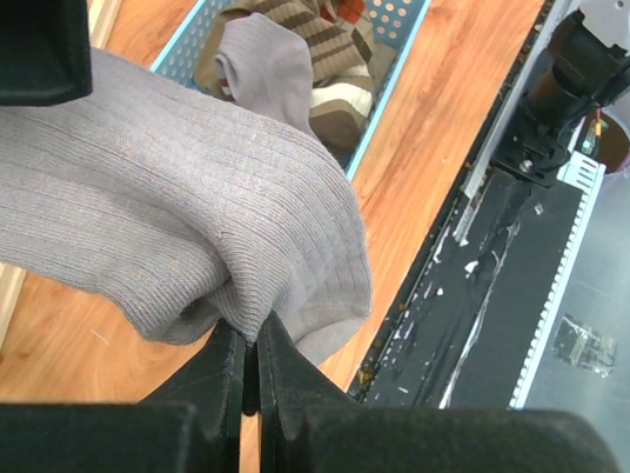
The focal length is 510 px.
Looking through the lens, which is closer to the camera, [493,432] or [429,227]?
[493,432]

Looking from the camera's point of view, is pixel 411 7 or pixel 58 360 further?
pixel 411 7

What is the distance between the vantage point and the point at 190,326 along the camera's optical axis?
128 millimetres

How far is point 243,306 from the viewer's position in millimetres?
118

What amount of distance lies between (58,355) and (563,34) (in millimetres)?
554

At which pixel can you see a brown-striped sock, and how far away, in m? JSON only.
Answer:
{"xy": [313, 31], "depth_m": 0.514}

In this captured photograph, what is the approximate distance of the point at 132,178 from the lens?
114 millimetres

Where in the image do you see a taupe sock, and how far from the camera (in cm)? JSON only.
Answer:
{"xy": [268, 65], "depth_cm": 48.3}

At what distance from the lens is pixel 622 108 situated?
65.4cm

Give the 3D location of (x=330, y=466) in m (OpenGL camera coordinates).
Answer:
(0.001, -0.014, -0.032)

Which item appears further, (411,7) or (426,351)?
(411,7)

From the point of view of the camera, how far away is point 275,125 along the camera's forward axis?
0.142m

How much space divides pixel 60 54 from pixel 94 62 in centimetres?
4.9

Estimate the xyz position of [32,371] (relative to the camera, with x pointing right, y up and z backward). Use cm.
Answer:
(-24.2, -11.5, -40.5)

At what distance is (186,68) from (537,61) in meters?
0.436

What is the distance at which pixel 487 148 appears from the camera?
59.3 centimetres

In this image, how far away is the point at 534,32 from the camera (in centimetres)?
69.2

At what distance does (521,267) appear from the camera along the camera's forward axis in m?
0.533

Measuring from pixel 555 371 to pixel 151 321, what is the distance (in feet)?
1.552
